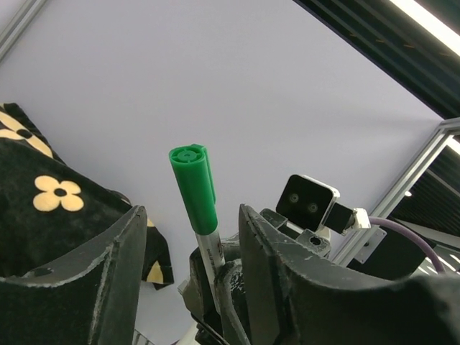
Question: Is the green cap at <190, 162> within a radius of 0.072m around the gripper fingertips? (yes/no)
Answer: yes

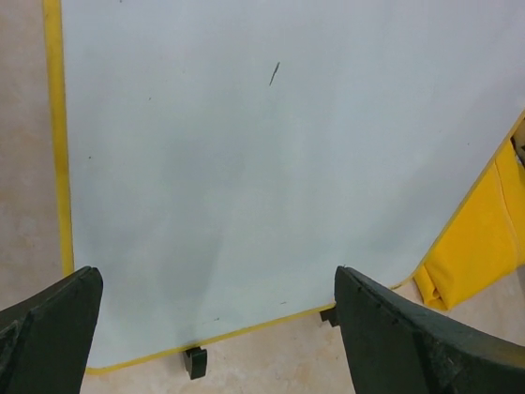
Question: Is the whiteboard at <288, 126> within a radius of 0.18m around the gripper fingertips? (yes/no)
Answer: yes

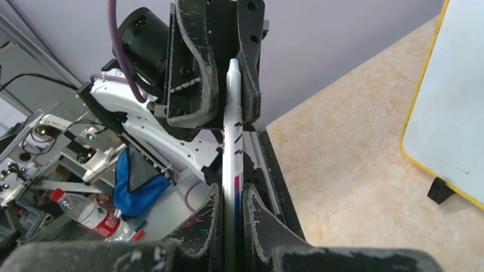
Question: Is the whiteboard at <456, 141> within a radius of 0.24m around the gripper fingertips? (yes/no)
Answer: no

